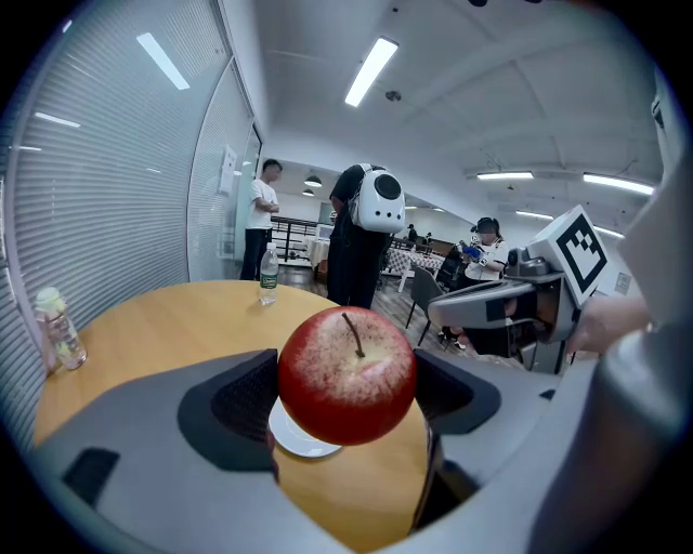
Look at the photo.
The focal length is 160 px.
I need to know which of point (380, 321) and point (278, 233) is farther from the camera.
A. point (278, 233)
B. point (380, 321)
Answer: A. point (278, 233)
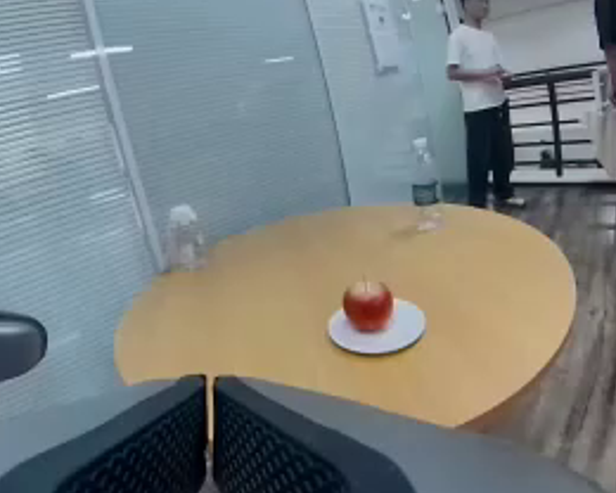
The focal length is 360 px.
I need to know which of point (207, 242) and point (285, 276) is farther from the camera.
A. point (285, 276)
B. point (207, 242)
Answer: B. point (207, 242)
